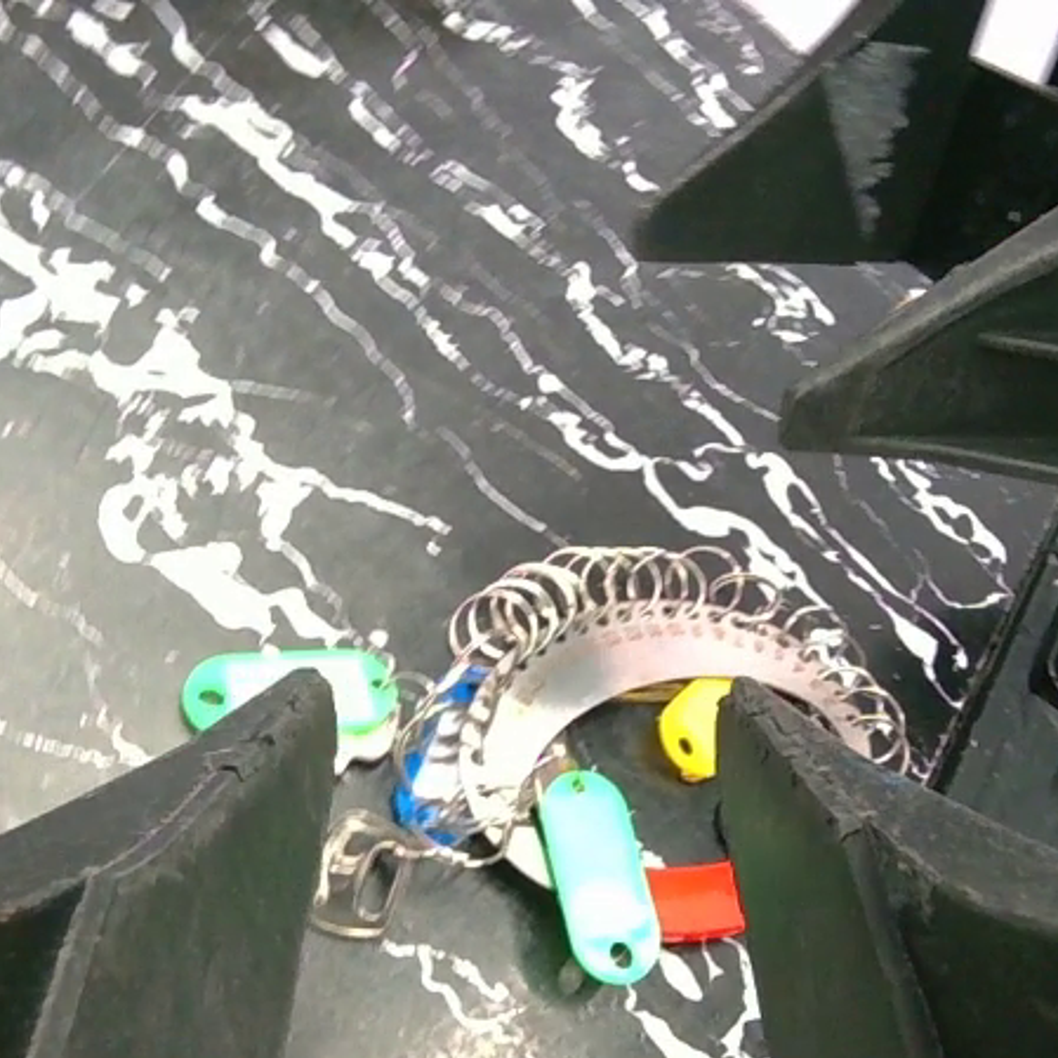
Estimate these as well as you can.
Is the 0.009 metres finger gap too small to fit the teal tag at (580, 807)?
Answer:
Yes.
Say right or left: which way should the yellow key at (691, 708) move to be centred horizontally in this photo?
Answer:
Left.
